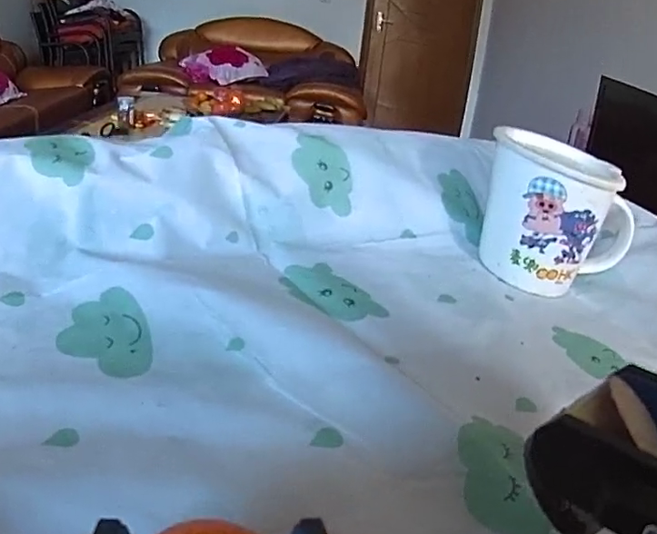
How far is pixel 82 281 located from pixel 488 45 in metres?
4.430

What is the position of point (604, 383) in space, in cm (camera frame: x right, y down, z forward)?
(7.3, 2.5, 13.0)

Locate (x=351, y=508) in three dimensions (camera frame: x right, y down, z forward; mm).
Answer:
(10, 81, 177)

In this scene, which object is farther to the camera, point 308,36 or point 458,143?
point 308,36

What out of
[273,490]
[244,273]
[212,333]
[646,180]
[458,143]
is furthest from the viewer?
[646,180]

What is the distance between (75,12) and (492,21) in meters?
3.064

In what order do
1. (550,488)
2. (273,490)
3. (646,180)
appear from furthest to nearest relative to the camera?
1. (646,180)
2. (273,490)
3. (550,488)

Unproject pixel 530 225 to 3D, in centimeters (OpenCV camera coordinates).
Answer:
(13.4, -3.2, 35.4)

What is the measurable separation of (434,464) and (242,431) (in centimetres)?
7.5

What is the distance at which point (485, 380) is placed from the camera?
26.1 cm

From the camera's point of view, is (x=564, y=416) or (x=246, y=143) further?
(x=246, y=143)

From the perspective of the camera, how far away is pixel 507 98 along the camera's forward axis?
3.718 meters

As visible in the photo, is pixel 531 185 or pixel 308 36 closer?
pixel 531 185

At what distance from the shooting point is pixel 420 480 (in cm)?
19.3

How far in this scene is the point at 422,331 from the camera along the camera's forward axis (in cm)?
29.0

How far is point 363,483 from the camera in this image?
188mm

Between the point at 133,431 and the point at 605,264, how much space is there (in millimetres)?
359

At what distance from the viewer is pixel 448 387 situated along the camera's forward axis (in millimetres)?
248

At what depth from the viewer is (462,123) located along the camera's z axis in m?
4.352

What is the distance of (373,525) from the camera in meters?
0.172

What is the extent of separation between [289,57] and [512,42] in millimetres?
1584

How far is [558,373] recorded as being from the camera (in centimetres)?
28.3

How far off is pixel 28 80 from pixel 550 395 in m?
3.489
